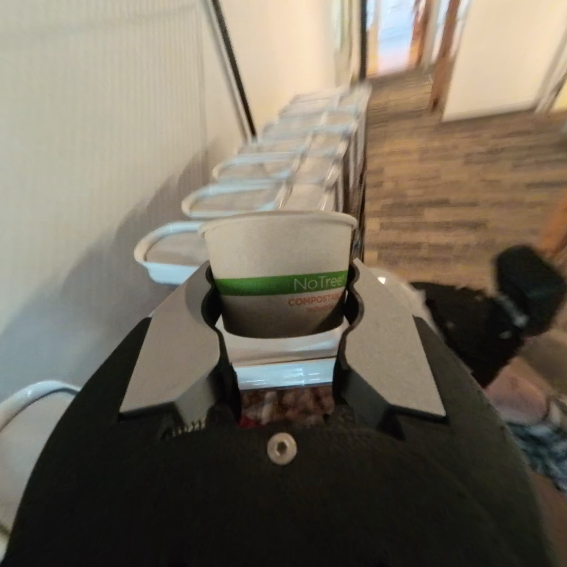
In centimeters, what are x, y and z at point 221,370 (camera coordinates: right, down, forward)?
(-1.9, 2.6, 7.1)

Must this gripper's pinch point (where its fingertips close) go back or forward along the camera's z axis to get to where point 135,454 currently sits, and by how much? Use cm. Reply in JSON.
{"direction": "back", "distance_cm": 10.0}

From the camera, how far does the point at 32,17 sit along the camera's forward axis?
14.14 inches

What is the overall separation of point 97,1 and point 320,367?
28.94 inches

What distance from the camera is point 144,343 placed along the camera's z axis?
78mm

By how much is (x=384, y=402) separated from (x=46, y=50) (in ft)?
2.141

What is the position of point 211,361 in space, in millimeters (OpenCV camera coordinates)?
(-22, 24, 72)

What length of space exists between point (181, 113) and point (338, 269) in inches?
30.77

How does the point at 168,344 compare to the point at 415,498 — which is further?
the point at 168,344

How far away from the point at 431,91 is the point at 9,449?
6865mm

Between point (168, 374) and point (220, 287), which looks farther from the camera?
point (220, 287)

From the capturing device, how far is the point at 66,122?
41.3 centimetres

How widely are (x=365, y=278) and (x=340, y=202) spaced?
0.512m

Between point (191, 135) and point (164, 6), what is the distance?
0.857 feet

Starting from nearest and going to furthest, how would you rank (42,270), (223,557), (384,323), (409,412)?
(223,557) → (409,412) → (384,323) → (42,270)

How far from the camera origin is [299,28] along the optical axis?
1.437 metres

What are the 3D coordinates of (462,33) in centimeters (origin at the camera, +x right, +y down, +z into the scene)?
(254.8, -356.4, 339.6)

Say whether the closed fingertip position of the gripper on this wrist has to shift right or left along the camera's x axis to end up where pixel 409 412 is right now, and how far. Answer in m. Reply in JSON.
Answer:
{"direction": "right", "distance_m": 0.031}

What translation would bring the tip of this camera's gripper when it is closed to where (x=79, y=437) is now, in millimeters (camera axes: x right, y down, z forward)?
(-47, 51, -97)

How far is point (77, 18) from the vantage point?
0.411m

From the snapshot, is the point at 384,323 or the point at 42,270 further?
the point at 42,270

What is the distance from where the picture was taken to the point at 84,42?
42.3 cm

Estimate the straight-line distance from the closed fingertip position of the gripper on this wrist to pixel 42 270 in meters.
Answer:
0.471

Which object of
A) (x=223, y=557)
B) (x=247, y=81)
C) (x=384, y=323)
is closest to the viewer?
(x=223, y=557)

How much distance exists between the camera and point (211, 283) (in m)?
0.110

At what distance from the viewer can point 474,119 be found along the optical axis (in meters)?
3.872

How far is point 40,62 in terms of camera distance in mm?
373
